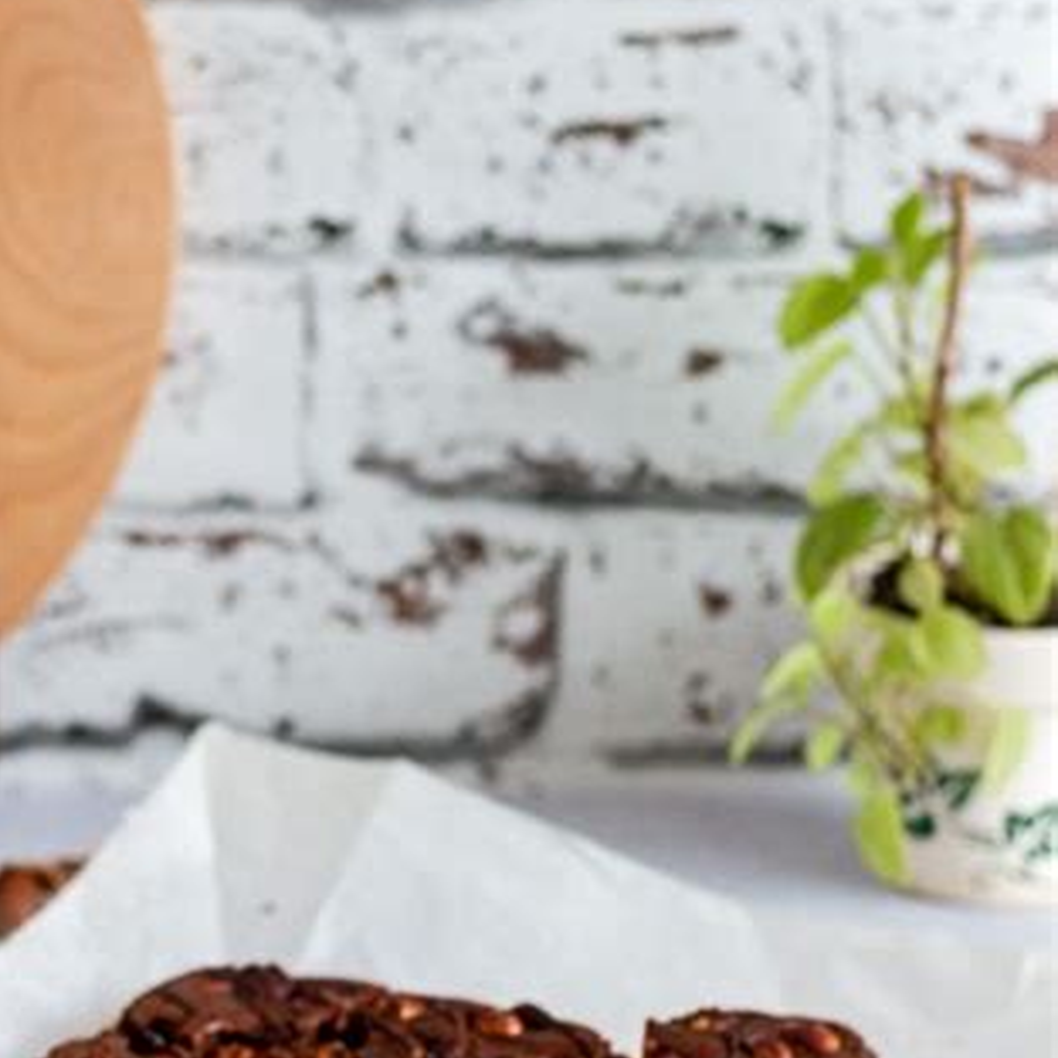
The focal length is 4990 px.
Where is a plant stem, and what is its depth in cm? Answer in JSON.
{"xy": [947, 361], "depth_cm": 135.7}
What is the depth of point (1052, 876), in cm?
137.7
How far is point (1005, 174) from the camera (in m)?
1.446
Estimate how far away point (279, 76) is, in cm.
143.1
